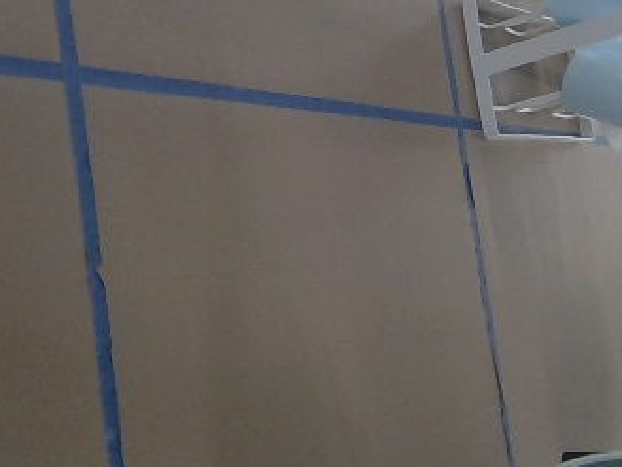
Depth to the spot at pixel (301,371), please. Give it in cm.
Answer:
56.5cm
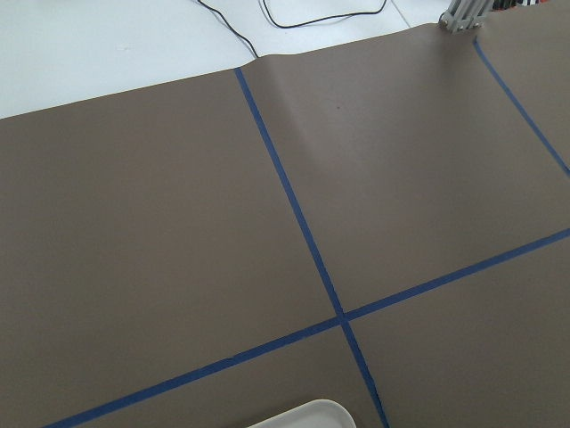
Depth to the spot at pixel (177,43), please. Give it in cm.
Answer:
77.9cm
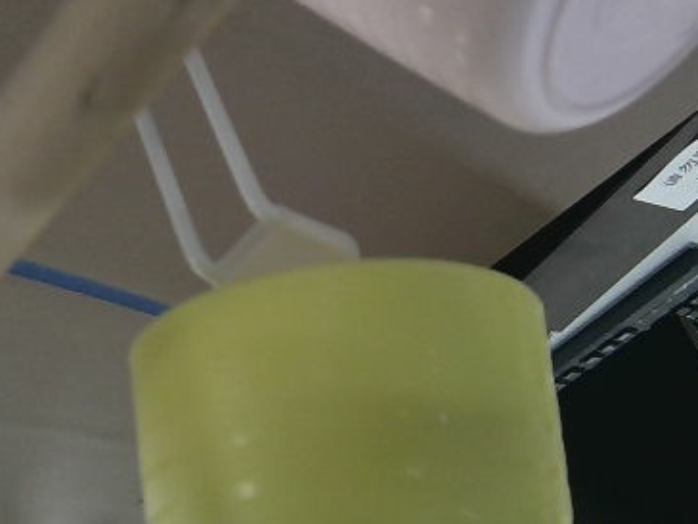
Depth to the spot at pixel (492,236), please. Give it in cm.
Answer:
45.3cm
